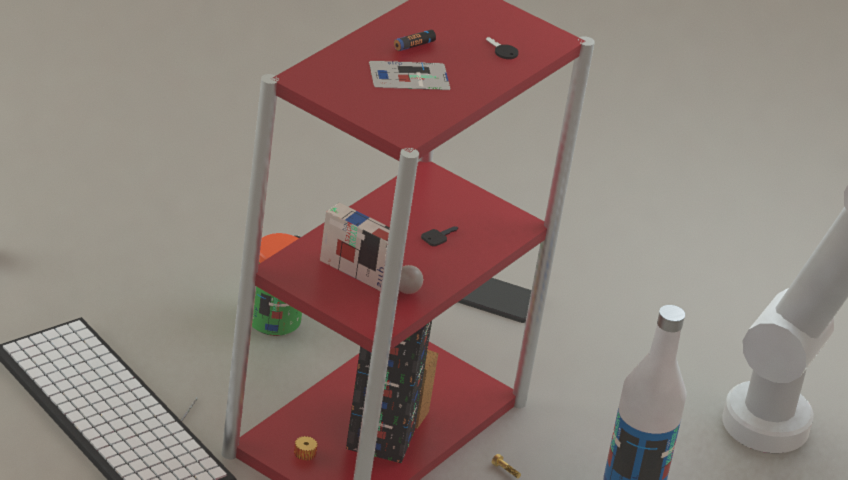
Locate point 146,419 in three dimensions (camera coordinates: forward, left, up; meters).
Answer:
(3.299, 0.340, -0.220)

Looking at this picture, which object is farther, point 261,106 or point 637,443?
point 637,443

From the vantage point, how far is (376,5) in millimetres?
4197

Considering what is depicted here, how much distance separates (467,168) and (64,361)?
0.75m

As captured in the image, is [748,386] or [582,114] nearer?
[748,386]

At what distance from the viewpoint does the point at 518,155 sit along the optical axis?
3904 millimetres

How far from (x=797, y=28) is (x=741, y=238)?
24.35 inches

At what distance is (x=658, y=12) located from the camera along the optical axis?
4288 mm

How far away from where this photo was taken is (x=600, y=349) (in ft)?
11.66

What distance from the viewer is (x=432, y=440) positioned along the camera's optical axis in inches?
131.22

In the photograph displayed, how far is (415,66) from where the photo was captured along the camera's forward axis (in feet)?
9.95

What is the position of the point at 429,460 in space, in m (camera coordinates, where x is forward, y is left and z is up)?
(3.301, -0.007, -0.270)

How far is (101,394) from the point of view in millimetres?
3325

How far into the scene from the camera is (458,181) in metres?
3.33

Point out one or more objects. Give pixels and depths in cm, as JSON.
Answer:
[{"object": "ball", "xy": [410, 279], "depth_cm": 310.7}]

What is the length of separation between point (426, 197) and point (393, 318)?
12.34 inches

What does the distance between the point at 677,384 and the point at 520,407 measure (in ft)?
1.05

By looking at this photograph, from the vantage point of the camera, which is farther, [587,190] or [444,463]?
[587,190]
